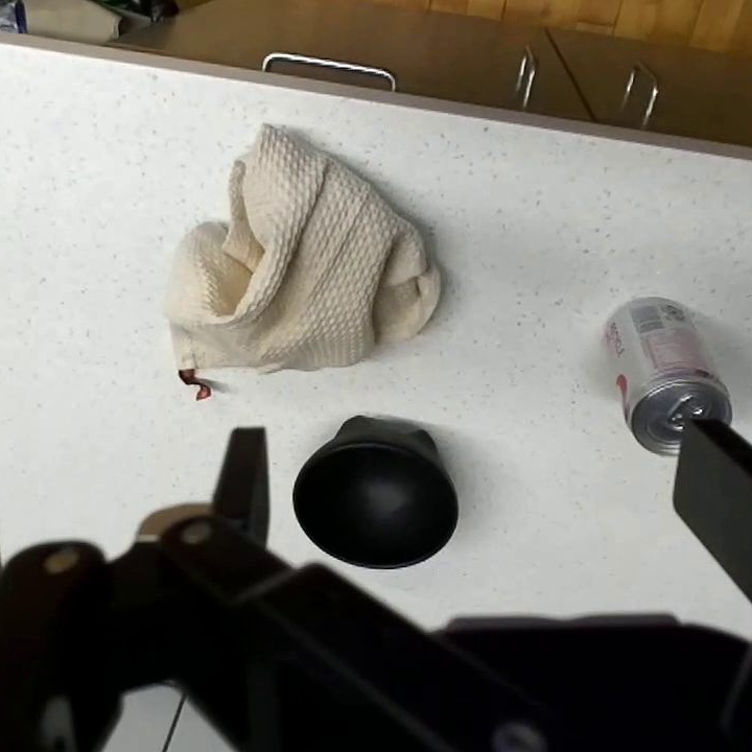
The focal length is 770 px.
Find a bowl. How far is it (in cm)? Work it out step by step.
Location: (376, 506)
Edges: (325, 444), (436, 551)
Apparent size = √((436 - 325)² + (551 - 444)²) = 154 px
Real size ≈ 11.6 cm
Distance from the camera = focal length × real size / apparent size = 770 × 11.6 / 154 = 58.0 cm
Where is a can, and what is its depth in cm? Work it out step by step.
Location: (660, 361)
Edges: (619, 393), (705, 353)
Apparent size = √((705 - 619)² + (393 - 353)²) = 95 px
Real size ≈ 5.4 cm
Distance from the camera = focal length × real size / apparent size = 770 × 5.4 / 95 = 43.8 cm
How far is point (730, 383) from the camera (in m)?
0.525
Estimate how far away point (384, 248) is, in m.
0.470
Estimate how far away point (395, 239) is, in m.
0.478
